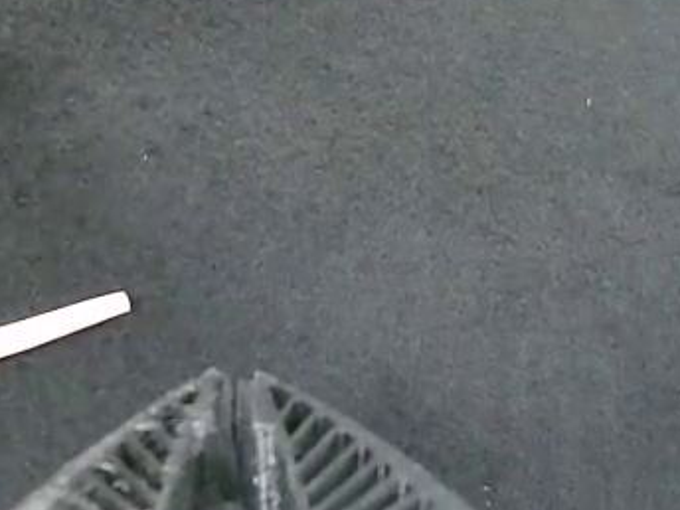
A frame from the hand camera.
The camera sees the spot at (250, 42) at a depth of two hundred twenty millimetres.
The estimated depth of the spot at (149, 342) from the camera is one hundred eighty millimetres.
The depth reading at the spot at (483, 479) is one hundred eighty-five millimetres.
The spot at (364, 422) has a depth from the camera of one hundred eighty-four millimetres.
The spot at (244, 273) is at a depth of one hundred ninety-two millimetres.
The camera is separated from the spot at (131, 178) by one hundred ninety-five millimetres.
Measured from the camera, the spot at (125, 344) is one hundred seventy-nine millimetres away.
